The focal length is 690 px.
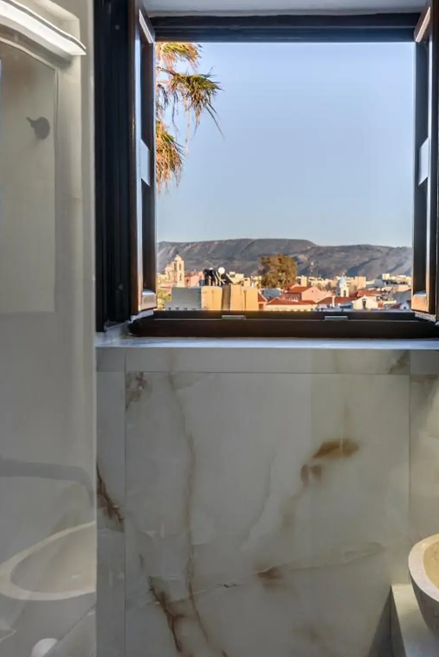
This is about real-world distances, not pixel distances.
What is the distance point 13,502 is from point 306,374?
1.35 metres

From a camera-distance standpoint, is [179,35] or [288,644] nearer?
[288,644]

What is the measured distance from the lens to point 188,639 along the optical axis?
1.78 metres

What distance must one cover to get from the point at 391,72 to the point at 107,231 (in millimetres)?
958

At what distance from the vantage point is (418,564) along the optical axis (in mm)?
1414

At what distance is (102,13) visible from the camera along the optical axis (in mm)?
1647

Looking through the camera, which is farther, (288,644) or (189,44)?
(189,44)

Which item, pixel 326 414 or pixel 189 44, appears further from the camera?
pixel 189 44

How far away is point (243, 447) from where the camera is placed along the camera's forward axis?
1762 mm

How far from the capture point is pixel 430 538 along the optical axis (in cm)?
155

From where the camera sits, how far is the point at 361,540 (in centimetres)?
173

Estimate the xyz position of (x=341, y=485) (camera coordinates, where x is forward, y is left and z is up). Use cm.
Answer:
(173, -31, -40)

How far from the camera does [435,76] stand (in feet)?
5.49

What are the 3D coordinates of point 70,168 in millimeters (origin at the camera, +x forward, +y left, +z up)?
(535, 110, 120)

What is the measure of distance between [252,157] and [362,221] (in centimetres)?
37

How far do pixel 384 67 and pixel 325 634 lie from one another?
157 centimetres

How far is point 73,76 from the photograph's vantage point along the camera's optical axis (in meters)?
0.54

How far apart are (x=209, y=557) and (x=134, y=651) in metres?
0.31

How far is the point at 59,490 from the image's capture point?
0.53 metres

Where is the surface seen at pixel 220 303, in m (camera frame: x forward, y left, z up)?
(2.06, -0.01, 0.07)

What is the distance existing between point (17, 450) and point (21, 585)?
92 millimetres
